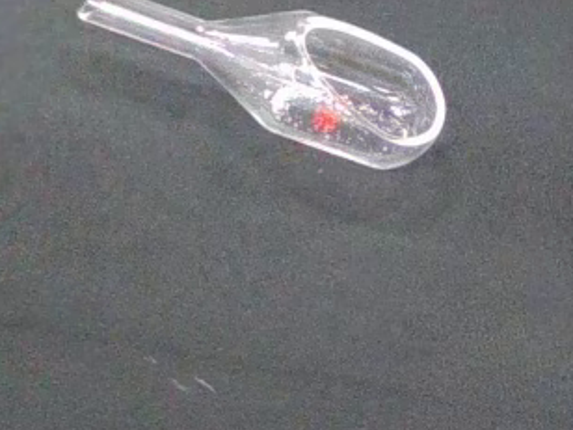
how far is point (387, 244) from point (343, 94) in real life 46 millimetres
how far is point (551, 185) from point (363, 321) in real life 78 millimetres
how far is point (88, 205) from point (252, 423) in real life 75 millimetres
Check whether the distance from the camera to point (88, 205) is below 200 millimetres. no
